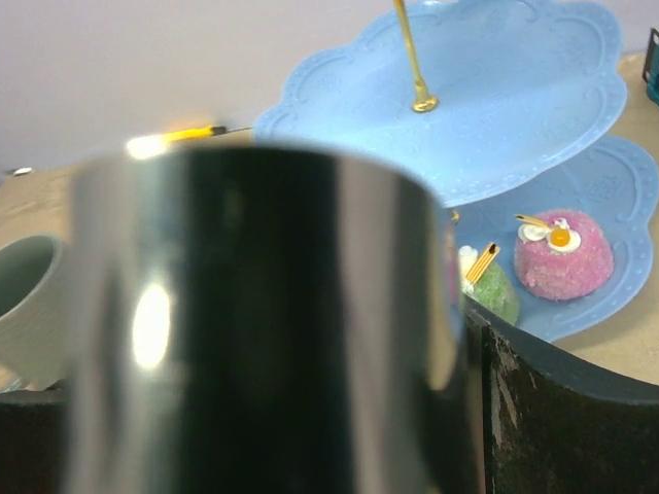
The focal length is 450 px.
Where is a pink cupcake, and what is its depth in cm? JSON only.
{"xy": [562, 256], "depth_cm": 24.5}
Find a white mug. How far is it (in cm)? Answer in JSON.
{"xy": [4, 318], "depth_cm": 28.7}
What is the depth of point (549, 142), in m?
0.206
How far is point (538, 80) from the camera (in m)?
0.238
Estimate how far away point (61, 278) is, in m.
0.310
